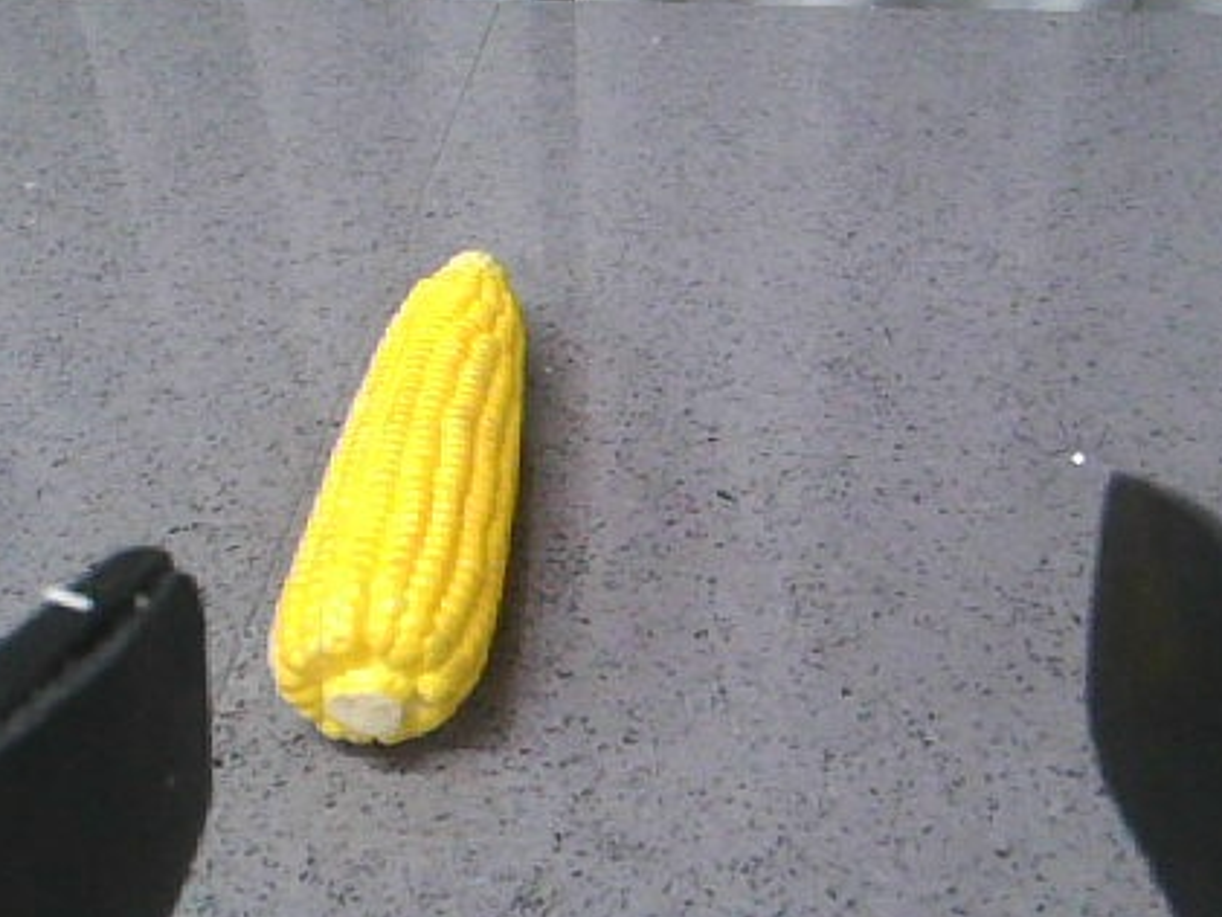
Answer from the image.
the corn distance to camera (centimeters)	32.2
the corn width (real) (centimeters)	5.0
